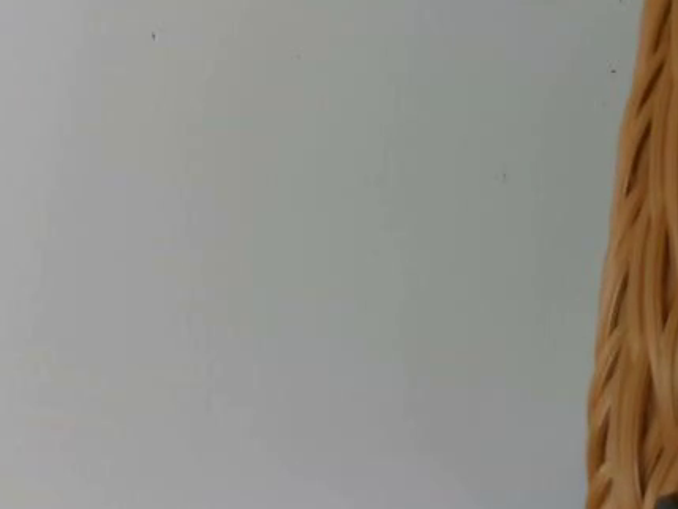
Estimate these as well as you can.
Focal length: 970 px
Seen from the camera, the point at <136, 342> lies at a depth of 239 millimeters.
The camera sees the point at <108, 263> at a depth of 238 millimeters.
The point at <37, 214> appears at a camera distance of 233 millimeters.
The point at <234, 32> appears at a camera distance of 249 millimeters.
